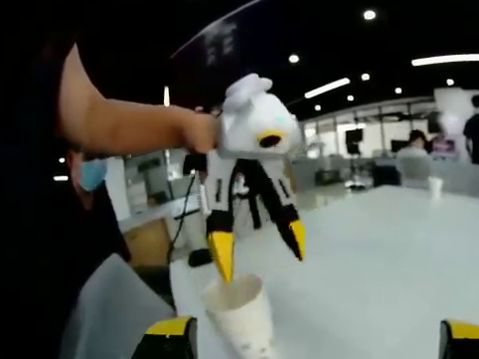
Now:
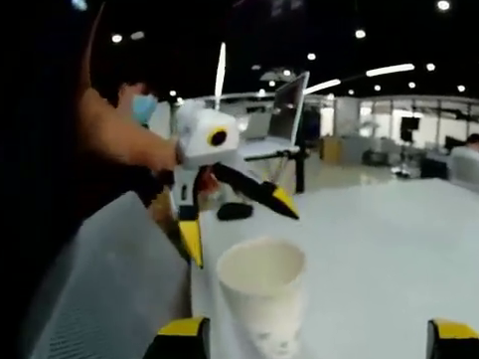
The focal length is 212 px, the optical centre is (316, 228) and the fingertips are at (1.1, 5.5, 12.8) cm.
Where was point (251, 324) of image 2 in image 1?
[234, 339]
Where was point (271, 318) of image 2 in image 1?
[251, 331]
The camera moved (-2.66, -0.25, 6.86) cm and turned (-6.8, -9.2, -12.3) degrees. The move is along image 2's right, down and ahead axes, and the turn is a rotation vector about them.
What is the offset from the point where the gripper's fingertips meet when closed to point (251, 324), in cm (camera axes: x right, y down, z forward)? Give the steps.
In image 1: (234, 339)
Lens distortion: too large to triangulate
Depth ≈ 14.4 cm
Right of the camera ≈ -4.9 cm
Down from the camera ≈ 7.3 cm
Offset = (right, down, depth) - fingertips = (-4.9, 7.3, 14.4) - (1.1, 5.5, 12.8) = (-6.0, 1.8, 1.6) cm
If I closed now, would that point be between the fingertips? no
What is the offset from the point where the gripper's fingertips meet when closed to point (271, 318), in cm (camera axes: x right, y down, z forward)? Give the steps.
In image 1: (251, 331)
Lens distortion: too large to triangulate
Depth ≈ 14.2 cm
Right of the camera ≈ -3.3 cm
Down from the camera ≈ 6.6 cm
Offset = (right, down, depth) - fingertips = (-3.3, 6.6, 14.2) - (1.1, 5.5, 12.8) = (-4.4, 1.1, 1.4) cm
If I closed now, would that point be between the fingertips? maybe
